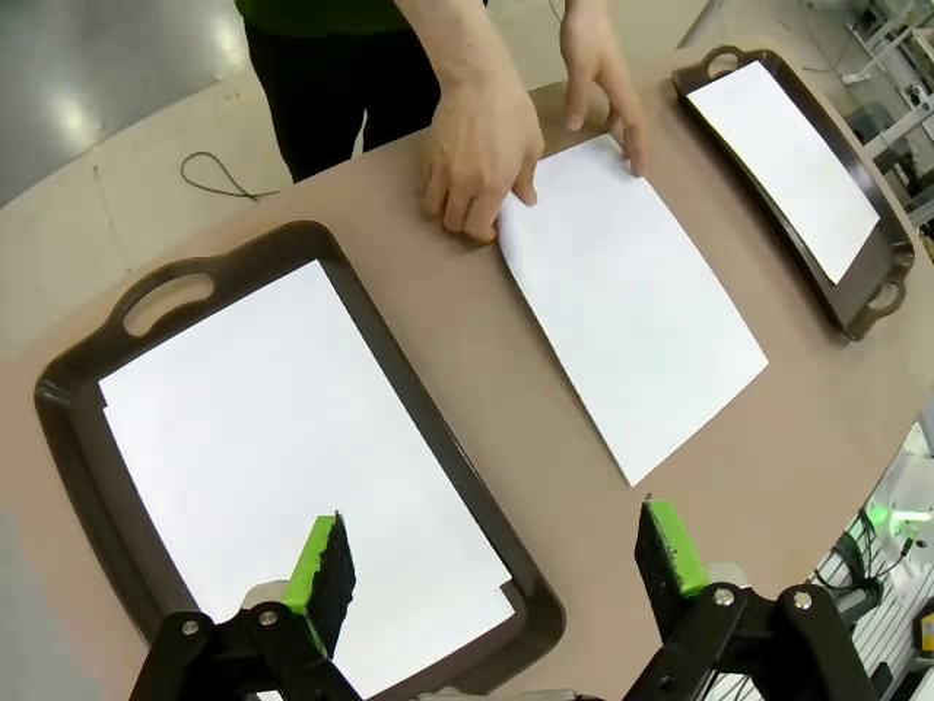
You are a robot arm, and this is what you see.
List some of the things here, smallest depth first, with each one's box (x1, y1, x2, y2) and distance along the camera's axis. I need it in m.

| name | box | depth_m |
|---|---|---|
| brown plastic tray | [35, 222, 565, 701] | 0.347 |
| brown plastic tray | [671, 45, 915, 340] | 0.550 |
| black cable | [814, 532, 868, 591] | 0.613 |

